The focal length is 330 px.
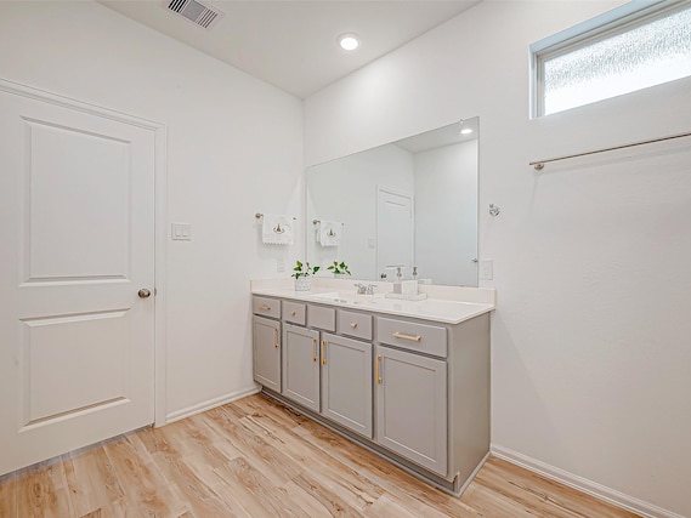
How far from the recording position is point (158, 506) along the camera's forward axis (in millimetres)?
1544

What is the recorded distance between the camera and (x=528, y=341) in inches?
68.1

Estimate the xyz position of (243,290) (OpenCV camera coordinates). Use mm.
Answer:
(-816, 254, 2710)

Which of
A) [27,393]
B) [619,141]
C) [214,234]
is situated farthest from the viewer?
[214,234]

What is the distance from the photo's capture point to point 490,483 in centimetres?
163

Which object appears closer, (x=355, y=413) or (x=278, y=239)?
(x=355, y=413)

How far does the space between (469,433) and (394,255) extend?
1217 millimetres

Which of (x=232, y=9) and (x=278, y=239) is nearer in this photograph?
(x=232, y=9)

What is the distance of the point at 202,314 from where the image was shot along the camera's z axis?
97.6 inches

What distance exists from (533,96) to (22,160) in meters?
2.72

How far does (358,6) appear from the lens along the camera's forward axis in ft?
6.52

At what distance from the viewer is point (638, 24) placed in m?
1.50

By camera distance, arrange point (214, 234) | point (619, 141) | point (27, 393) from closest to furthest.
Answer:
point (619, 141)
point (27, 393)
point (214, 234)

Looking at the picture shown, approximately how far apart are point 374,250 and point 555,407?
1.50 meters

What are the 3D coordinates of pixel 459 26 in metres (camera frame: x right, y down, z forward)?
(0.70, -1.43, 2.00)

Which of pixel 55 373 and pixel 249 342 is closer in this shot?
pixel 55 373

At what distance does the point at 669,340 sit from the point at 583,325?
306 millimetres

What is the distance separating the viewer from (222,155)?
2585mm

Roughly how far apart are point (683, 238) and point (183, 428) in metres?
2.88

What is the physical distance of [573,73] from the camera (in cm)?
169

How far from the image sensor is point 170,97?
7.66 feet

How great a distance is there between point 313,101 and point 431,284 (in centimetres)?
200

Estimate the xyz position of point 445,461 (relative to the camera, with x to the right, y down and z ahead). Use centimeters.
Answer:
(47, 94, 152)
